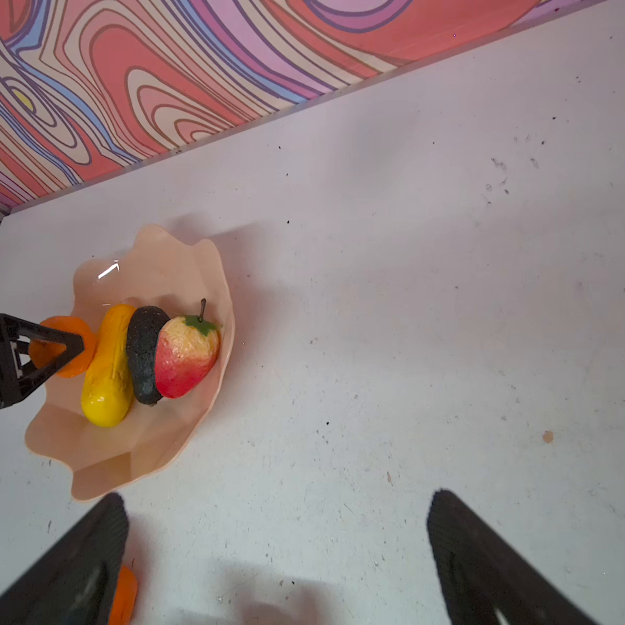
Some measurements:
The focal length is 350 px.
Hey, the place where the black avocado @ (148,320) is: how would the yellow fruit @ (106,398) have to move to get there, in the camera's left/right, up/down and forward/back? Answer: 3.7 cm right; 7.2 cm up; 1.1 cm forward.
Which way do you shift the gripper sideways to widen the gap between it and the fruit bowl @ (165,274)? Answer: Right.
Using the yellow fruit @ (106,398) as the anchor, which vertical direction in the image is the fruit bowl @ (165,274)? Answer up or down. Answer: Up.
